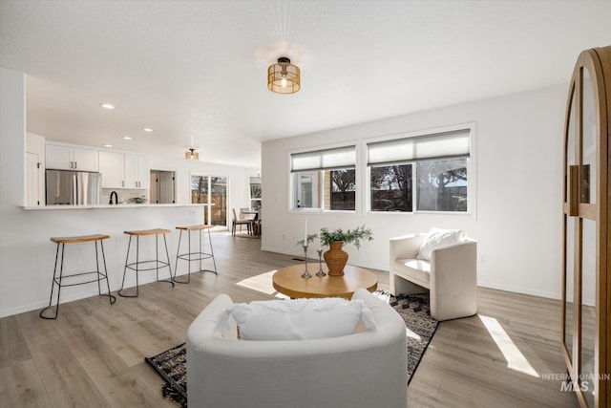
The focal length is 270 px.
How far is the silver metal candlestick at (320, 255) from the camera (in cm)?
243.2
